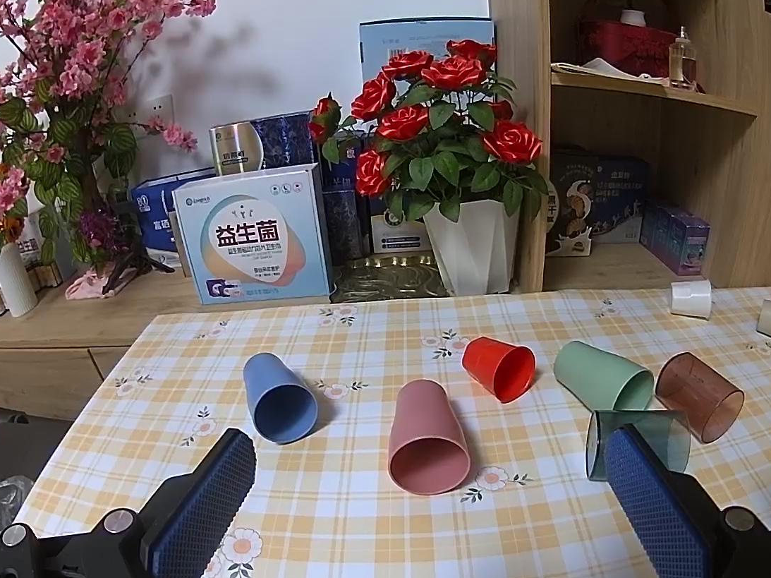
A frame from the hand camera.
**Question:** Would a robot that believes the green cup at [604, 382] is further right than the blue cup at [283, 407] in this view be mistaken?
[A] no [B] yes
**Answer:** A

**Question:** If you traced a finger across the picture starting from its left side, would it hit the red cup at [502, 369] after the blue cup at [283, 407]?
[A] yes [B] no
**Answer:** A

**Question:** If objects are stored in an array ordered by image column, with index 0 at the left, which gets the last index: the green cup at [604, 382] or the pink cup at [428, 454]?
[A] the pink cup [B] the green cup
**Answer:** B

